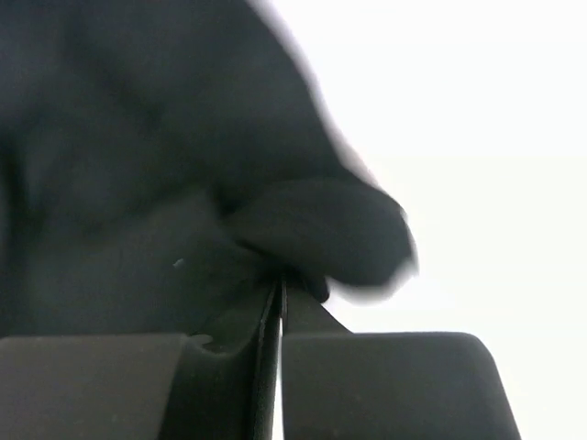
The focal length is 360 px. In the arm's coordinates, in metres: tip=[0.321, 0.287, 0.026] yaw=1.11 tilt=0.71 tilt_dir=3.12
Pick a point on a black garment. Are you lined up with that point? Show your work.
Black garment: at (174, 173)
Going straight down, the gripper lands at: (287, 265)
Offset right in the picture ≈ -0.050 m
Offset up in the picture ≈ 0.039 m
Picture right, in the arm's axes = (cos(yaw), sin(yaw)) = (cos(1.11), sin(1.11)) = (0.445, 0.896)
Picture up, in the arm's axes = (-sin(yaw), cos(yaw)) = (-0.896, 0.445)
Move = offset right · picture right + offset up · picture up = -0.050 · (0.445, 0.896) + 0.039 · (-0.896, 0.445) = (-0.057, -0.027) m
Goal = tip + move = (0.321, 0.287) + (-0.057, -0.027) = (0.264, 0.260) m
Length of the move = √((-0.057)² + (-0.027)²) = 0.063 m
Lined up (within 0.02 m)? 0.063 ≥ 0.02, so no
